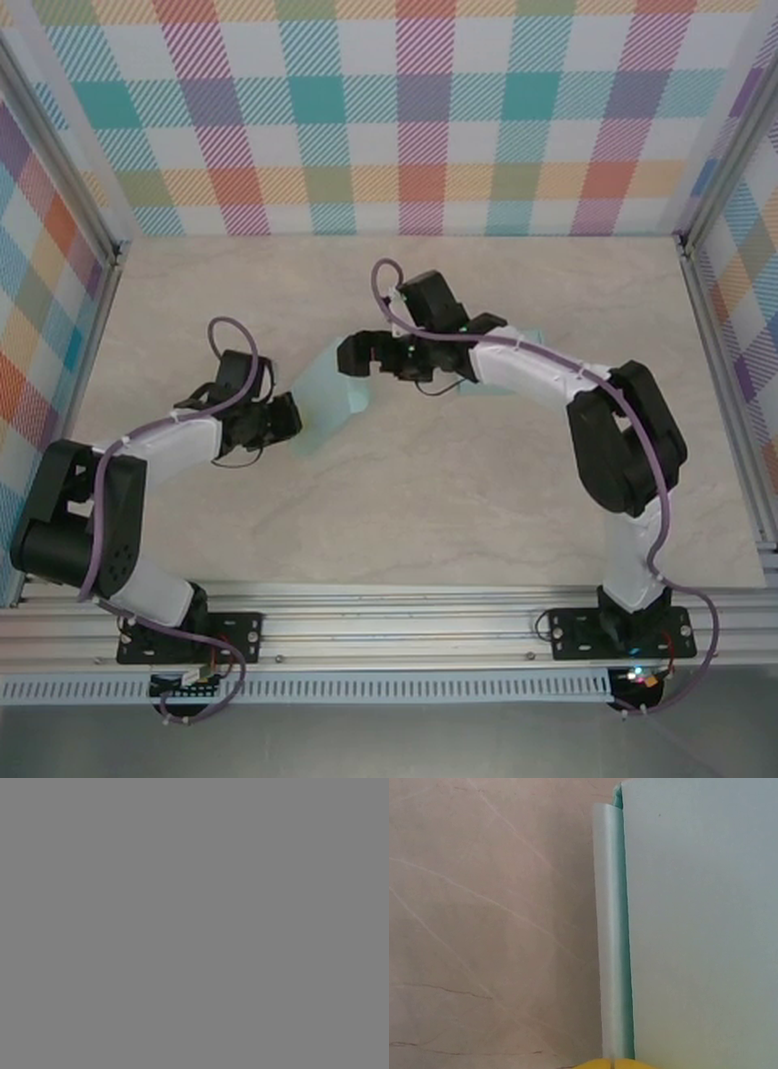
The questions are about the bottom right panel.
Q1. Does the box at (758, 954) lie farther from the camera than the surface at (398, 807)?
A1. nope

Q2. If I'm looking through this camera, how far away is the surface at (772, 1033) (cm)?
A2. 7.4

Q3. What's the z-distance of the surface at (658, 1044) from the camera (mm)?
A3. 87

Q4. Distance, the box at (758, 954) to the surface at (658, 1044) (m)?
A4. 0.033

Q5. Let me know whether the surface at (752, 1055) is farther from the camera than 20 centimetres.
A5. nope

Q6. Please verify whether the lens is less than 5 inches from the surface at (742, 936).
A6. yep

